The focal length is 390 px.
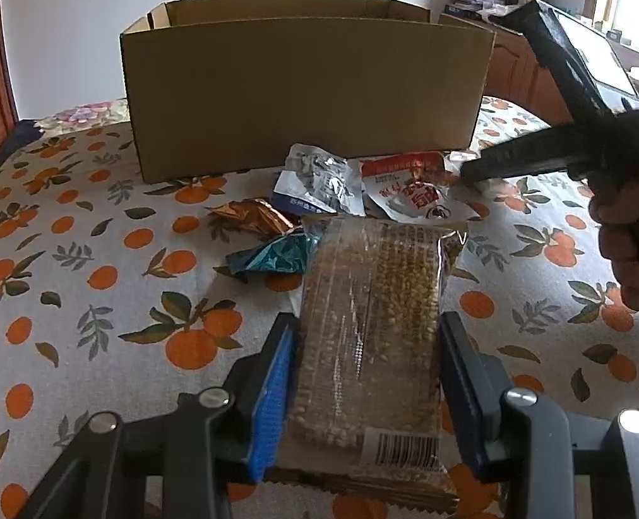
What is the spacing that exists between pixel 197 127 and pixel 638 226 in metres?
0.30

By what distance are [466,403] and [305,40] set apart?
0.830ft

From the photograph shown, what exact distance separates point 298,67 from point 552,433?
0.888ft

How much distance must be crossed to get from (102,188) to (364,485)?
301mm

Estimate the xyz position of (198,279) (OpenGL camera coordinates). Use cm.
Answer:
(-7.1, -1.2, -21.9)

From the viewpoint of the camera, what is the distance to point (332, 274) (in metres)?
0.12

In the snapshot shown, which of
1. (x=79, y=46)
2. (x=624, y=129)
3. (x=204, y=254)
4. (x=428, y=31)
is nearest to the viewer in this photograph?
(x=624, y=129)

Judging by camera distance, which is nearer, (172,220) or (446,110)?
(172,220)

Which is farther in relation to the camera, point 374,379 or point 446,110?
point 446,110

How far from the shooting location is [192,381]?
170 mm

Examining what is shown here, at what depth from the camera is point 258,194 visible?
28.4 centimetres

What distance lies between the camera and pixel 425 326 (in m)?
0.11

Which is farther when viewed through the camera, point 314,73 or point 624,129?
point 314,73

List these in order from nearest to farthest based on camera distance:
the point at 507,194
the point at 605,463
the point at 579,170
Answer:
the point at 605,463
the point at 579,170
the point at 507,194

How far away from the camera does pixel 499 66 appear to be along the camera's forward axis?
1.61 meters

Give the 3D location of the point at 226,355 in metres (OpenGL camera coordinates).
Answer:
(-0.046, -0.047, -0.182)

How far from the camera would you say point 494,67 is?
163.5 centimetres

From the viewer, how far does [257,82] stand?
0.26 meters

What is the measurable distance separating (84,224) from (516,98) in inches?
73.52

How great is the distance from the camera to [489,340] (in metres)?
0.19

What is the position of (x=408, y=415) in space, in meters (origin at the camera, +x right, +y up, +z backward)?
(0.022, -0.042, -0.095)

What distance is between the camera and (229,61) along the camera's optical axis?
0.24 meters

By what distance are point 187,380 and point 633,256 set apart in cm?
24.6
